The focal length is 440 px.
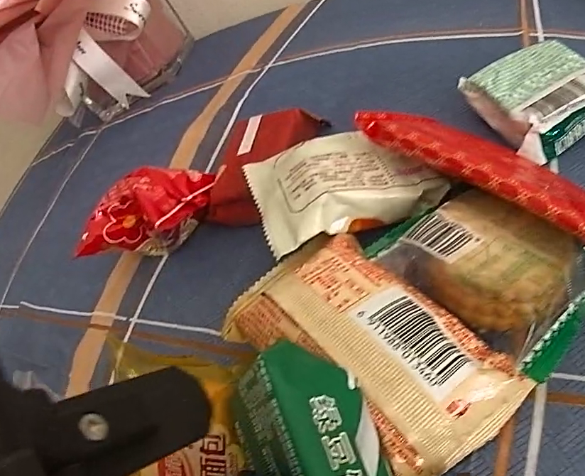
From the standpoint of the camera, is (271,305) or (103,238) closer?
(271,305)

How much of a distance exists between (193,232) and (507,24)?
245 millimetres

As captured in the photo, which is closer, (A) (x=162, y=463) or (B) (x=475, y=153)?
(A) (x=162, y=463)

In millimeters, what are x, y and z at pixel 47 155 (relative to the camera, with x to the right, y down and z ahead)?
(-339, -138, 539)

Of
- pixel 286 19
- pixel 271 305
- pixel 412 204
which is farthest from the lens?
pixel 286 19

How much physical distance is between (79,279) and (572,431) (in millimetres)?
300

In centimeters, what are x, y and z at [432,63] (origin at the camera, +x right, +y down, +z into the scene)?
(8.0, -11.3, 24.8)

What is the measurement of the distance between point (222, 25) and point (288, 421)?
1.742ft

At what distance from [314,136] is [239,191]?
0.057 m

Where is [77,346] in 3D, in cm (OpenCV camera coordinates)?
(-13.5, 5.7, 24.1)

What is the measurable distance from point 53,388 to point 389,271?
0.213 m

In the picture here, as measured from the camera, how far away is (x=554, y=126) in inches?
6.34

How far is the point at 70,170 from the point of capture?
1.426 feet

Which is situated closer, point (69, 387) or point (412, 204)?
point (412, 204)

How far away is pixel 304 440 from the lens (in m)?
0.095

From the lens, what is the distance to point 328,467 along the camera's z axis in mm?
92

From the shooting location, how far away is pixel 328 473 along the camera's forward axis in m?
0.091

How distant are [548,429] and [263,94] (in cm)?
27.5

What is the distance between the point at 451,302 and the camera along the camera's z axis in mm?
133

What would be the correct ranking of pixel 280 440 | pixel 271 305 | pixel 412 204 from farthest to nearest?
pixel 412 204 → pixel 271 305 → pixel 280 440

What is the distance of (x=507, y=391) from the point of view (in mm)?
110

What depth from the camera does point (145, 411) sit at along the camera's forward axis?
0.081 metres

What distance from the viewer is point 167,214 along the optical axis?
0.681ft
